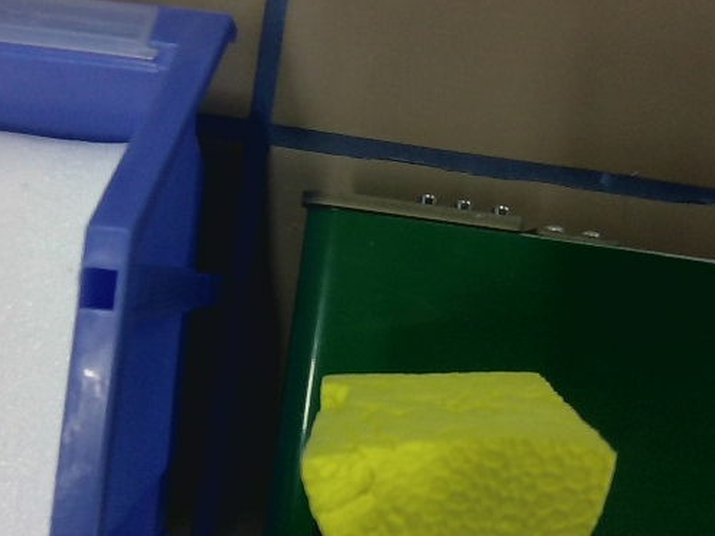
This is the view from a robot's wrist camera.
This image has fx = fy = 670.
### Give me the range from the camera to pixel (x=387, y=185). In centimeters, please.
Around 31.1 cm.

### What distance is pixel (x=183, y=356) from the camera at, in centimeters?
I'd say 29.7 cm.

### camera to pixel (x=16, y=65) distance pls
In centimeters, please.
Around 25.0 cm.

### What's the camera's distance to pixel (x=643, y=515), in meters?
Approximately 0.238 m.

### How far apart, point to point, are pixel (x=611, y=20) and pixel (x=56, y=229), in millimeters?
About 265 mm apart.

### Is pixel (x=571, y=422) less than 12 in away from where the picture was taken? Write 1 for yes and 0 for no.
1

